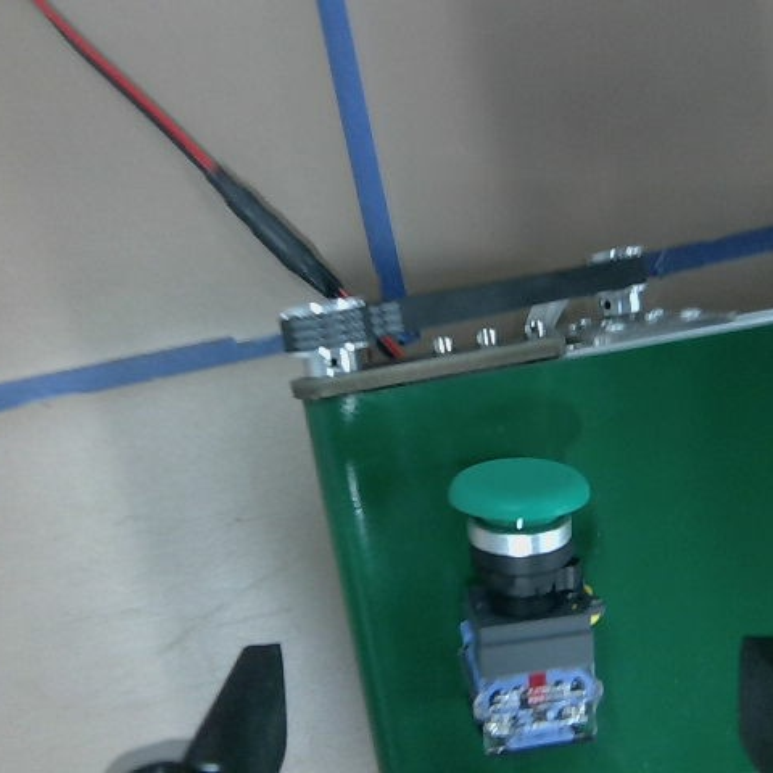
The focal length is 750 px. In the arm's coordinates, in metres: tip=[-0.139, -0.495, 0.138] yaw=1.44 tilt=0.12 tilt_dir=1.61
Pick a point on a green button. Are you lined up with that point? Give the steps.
Green button: at (519, 495)
Where the gripper would land: (467, 565)
Offset right in the picture ≈ 0.013 m
Offset up in the picture ≈ 0.023 m
Picture right, in the arm's axes = (cos(yaw), sin(yaw)) = (cos(1.44), sin(1.44)) = (0.130, 0.991)
Picture up, in the arm's axes = (-sin(yaw), cos(yaw)) = (-0.991, 0.130)
Move = offset right * picture right + offset up * picture up = 0.013 * (0.130, 0.991) + 0.023 * (-0.991, 0.130) = (-0.021, 0.016) m
Goal = tip + move = (-0.139, -0.495) + (-0.021, 0.016) = (-0.160, -0.479) m
Distance to move = sqrt((-0.021)^2 + 0.016^2) = 0.026 m
Lined up (within 0.02 m)? 0.026 >= 0.02, so no
